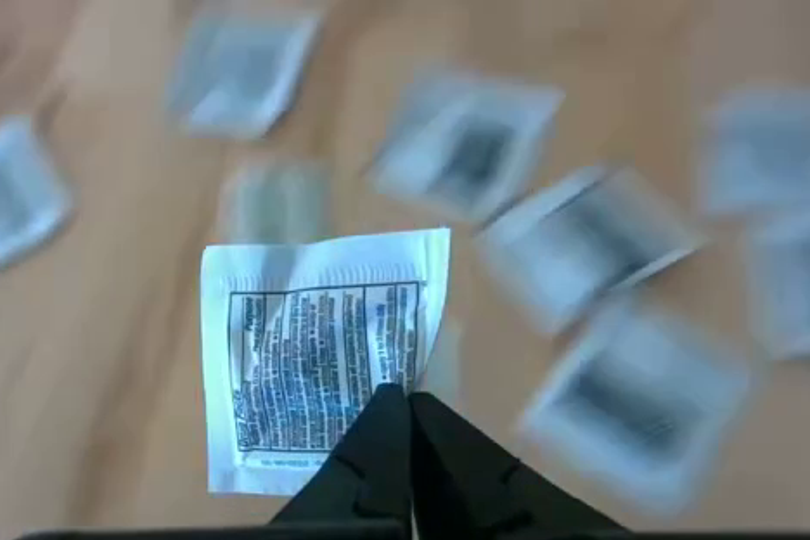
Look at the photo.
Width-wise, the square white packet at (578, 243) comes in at 4.4 cm.
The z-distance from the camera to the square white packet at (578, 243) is 19.9 cm.
